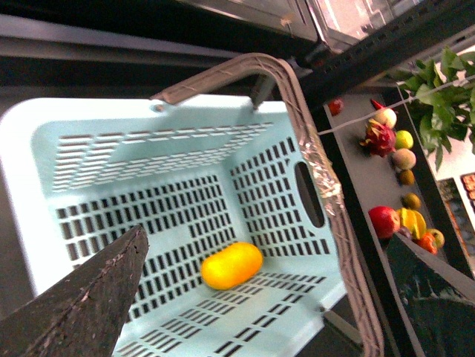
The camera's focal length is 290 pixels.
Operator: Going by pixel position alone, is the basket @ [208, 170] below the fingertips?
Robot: No.
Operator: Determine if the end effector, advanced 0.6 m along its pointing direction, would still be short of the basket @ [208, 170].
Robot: No.
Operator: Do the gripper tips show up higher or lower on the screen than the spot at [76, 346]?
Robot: Higher.
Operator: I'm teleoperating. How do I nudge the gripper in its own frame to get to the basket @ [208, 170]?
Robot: Left 0.071 m, then down 0.190 m, then forward 0.401 m.
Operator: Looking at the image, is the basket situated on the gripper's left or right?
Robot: Left.
